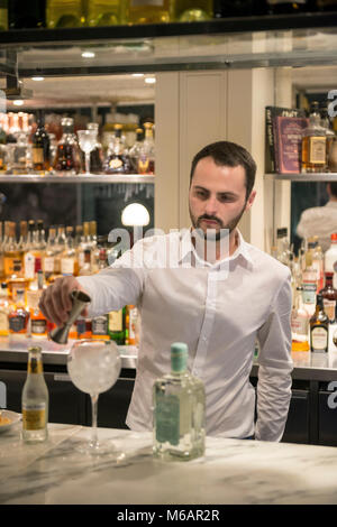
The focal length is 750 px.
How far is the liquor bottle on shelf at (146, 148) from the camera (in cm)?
365.8
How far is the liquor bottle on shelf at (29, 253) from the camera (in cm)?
383.6
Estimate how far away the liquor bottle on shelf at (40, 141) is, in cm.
383.6
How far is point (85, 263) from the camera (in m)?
3.701
